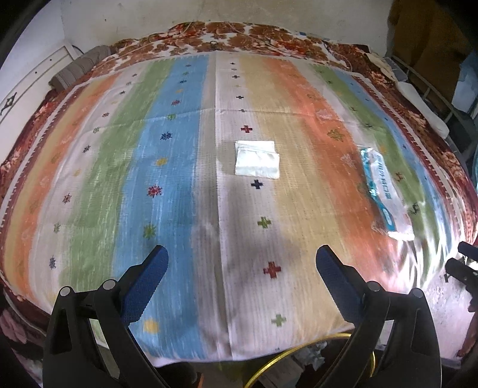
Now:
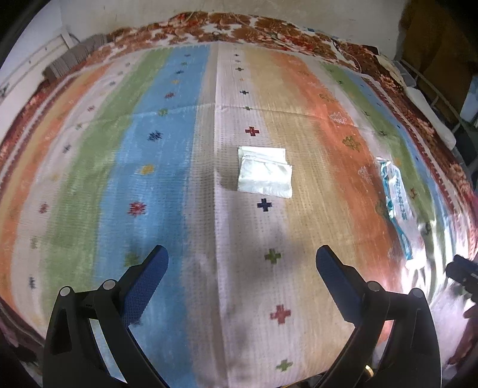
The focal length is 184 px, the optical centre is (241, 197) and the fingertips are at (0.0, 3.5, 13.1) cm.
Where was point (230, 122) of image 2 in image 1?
[228, 122]
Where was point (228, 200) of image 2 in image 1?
[227, 182]
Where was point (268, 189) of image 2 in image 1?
[259, 172]
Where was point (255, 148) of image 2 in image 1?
[249, 142]
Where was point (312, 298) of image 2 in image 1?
[299, 257]
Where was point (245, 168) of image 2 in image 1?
[240, 156]
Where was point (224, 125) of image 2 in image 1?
[223, 125]
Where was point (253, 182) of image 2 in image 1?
[247, 167]
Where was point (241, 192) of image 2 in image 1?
[238, 175]
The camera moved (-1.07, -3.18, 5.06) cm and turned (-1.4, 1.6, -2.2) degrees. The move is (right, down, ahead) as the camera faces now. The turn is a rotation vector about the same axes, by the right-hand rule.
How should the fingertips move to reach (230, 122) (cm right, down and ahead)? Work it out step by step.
In image 1: (228, 122)
Lens distortion: small
With the camera's turn undone = (228, 122) rotated by (1.4, -1.6, 2.2) degrees = (226, 116)
Shift in y = 116 - 122 = -6 px, too small to triangulate
Depth: about 25.9 cm
Right of the camera: about -1.7 cm
Down from the camera: about -11.3 cm
Offset = (right, down, depth) - fingertips = (-1.7, -11.3, 25.9) - (0.0, 3.5, 13.1) = (-1.7, -14.8, 12.8) cm
Between the fingers? no
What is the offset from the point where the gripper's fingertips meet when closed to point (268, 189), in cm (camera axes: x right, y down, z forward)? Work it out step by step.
In image 1: (259, 172)
Lens distortion: small
With the camera's turn undone = (259, 172) rotated by (1.4, -1.6, 2.2) degrees = (255, 168)
Shift in y = 168 - 189 = -21 px
Pixels from centre = 168 - 197 = -29 px
Depth = (focal length * move down - pixels from centre * move ahead) / shift = (184 * (-3.18) - (-29) * 5.06) / (-21) = (-585.12 - (-146.74)) / (-21) = -438.38 / (-21) = 20.9 cm
Right of the camera = (x - centre x) * depth / focal length = (268 - 241) * 20.9 / 184 = 3.1 cm
Down from the camera = (y - centre y) * depth / focal length = (189 - 197) * 20.9 / 184 = -0.9 cm
Offset = (right, down, depth) - fingertips = (3.1, -0.9, 20.9) - (0.0, 3.5, 13.1) = (3.1, -4.4, 7.8) cm
Between the fingers? no
